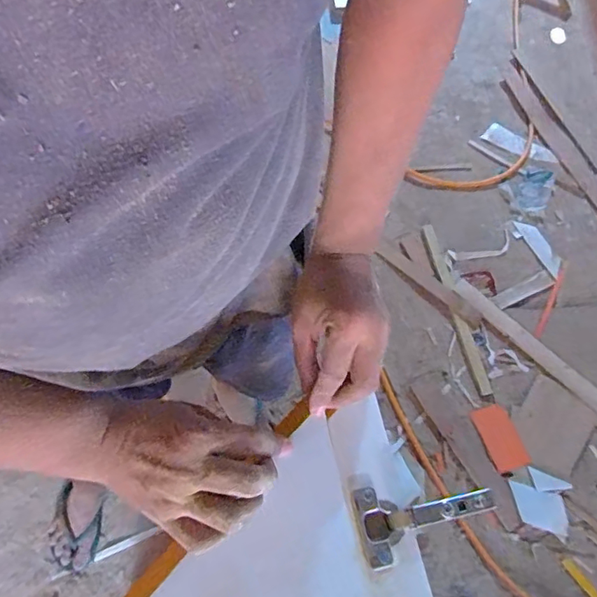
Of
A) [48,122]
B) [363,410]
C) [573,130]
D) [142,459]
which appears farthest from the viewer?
[573,130]

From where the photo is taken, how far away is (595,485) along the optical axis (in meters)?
1.243

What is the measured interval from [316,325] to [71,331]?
212mm

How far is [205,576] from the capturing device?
14.93 inches

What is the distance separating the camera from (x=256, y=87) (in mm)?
186

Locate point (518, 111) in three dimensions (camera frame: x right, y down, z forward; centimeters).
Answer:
(73.1, -62.1, 166.9)

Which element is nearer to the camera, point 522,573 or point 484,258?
point 522,573

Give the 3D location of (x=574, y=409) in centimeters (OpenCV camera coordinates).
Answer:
(72.2, 29.1, 131.4)

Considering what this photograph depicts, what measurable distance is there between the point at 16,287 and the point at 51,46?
0.099 metres

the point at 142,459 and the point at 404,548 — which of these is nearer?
the point at 142,459

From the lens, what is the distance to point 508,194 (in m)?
1.560

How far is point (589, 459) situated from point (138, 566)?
112.8cm

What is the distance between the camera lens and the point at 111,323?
24.9 centimetres

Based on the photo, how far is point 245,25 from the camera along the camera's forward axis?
0.527ft

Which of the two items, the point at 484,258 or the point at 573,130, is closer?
the point at 484,258

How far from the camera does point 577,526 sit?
3.974 ft

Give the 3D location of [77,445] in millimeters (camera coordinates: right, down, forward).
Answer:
(-158, 105, 359)

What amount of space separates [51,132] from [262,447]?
0.886 ft

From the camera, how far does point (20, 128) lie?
0.180 m

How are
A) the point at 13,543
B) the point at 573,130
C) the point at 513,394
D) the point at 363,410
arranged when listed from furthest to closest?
the point at 573,130 > the point at 513,394 > the point at 13,543 > the point at 363,410

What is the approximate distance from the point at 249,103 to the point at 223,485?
263 millimetres

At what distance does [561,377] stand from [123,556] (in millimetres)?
1183

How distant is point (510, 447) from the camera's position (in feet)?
4.201
